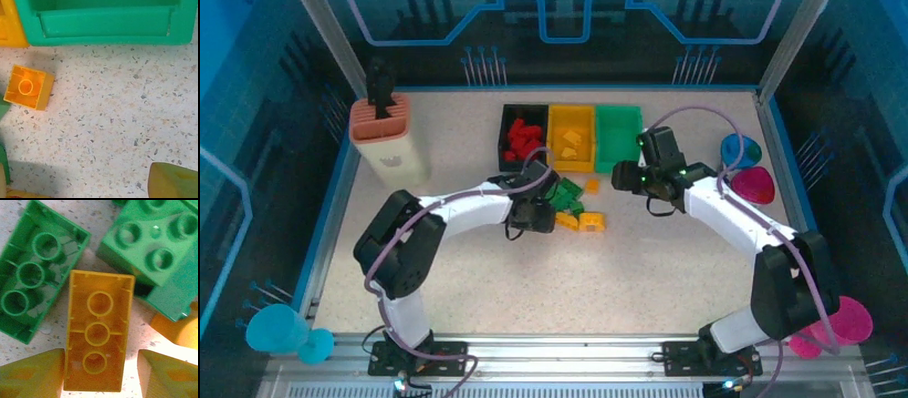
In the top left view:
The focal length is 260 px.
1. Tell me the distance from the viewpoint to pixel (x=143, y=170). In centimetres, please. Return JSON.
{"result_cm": 21.0}
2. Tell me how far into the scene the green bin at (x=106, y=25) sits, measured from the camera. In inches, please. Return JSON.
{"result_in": 7.3}
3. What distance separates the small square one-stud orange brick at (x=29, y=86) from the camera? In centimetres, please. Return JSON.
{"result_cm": 21.4}
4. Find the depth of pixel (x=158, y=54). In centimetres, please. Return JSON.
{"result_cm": 21.5}
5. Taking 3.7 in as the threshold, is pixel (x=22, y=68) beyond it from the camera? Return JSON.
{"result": true}
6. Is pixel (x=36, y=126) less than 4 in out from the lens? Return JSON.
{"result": false}
